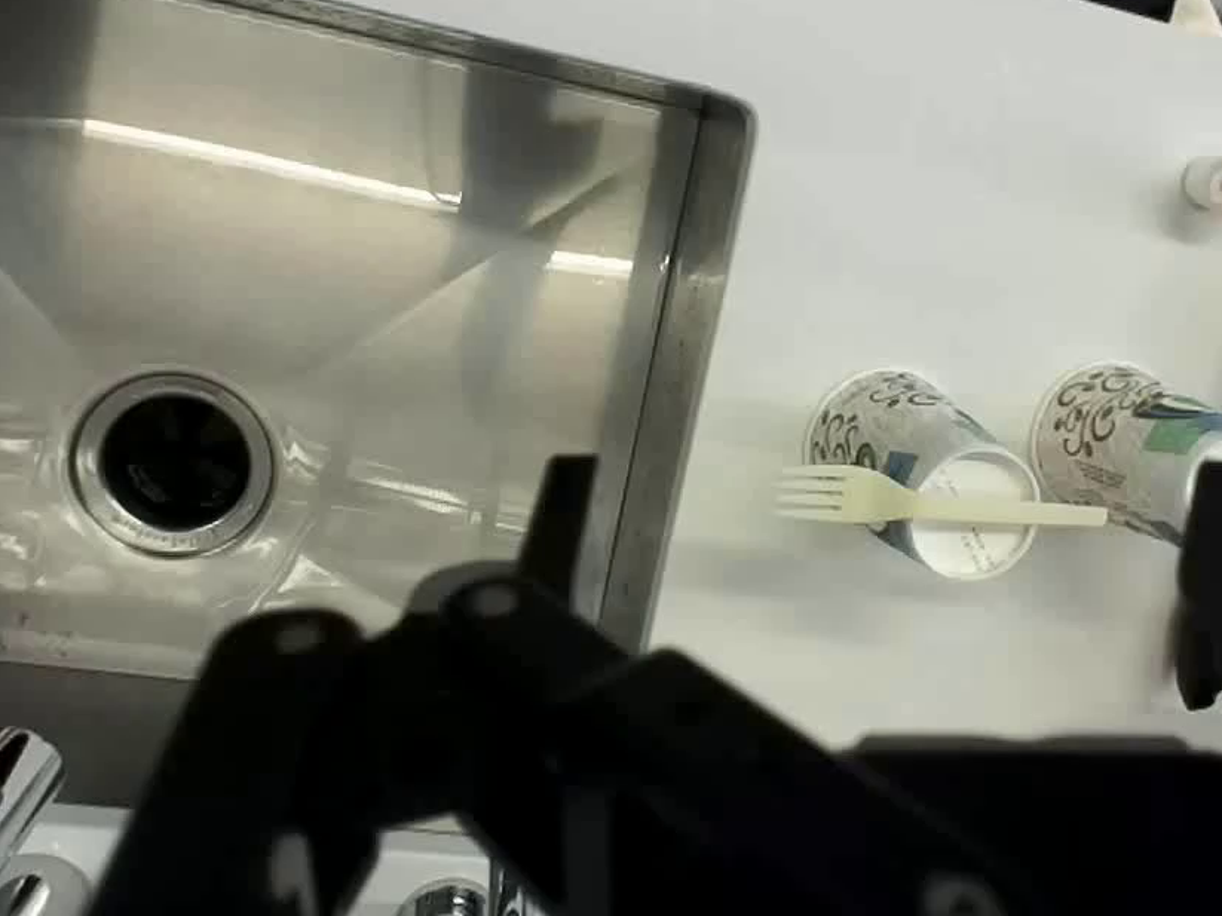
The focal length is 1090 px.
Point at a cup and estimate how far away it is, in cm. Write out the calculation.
Position in the image: (1127, 438)
Opposite edges: (1135, 529), (1187, 396)
Apparent span = sqrt((1187 - 1135)**2 + (529 - 396)**2) = 143 px
Physical span ~ 6.9 cm
Depth = focal length * physical span / apparent span = 1090 * 6.9 / 143 = 52.6 cm
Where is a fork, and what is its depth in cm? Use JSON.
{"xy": [824, 490], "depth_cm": 45.8}
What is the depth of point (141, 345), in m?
0.584
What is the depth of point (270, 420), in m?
0.605
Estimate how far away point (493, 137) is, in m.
0.557
